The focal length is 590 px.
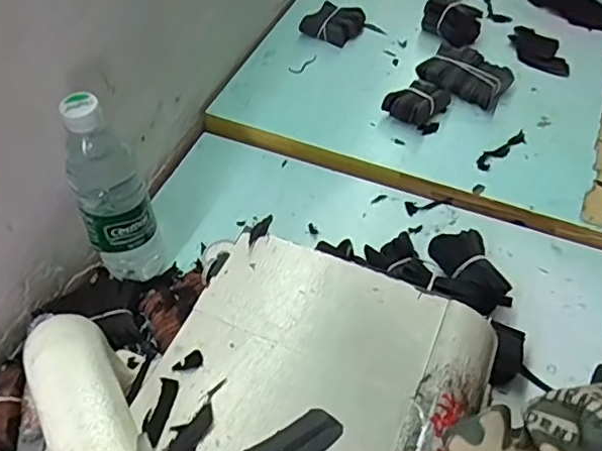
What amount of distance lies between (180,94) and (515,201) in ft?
1.384

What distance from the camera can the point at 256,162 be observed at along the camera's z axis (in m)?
0.754

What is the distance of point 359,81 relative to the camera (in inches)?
32.68

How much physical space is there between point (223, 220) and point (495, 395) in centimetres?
34.4

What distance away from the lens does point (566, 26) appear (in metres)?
0.913

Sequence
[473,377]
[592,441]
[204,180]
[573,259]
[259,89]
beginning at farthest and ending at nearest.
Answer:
[259,89]
[204,180]
[573,259]
[473,377]
[592,441]

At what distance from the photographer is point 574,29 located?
909 millimetres

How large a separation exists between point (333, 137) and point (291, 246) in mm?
297

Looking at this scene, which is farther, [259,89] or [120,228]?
[259,89]

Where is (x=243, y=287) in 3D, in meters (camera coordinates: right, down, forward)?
(-0.045, 0.049, 0.471)

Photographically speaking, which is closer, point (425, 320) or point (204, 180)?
point (425, 320)

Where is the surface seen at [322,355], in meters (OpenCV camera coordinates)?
(0.015, 0.093, 0.430)

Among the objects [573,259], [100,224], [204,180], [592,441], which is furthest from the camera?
[204,180]

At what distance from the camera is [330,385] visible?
0.416 meters

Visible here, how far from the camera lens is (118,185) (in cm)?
53.9

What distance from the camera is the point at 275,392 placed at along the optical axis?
1.361 feet

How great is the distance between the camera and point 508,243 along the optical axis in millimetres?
672

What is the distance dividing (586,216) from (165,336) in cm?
48.1

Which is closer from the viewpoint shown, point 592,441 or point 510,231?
point 592,441

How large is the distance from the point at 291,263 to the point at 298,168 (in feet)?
0.927

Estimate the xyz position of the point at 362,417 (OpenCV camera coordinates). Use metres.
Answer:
(0.041, 0.129, 0.404)

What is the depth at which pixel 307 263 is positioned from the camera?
48.4cm

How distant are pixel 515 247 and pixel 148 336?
40.6 centimetres
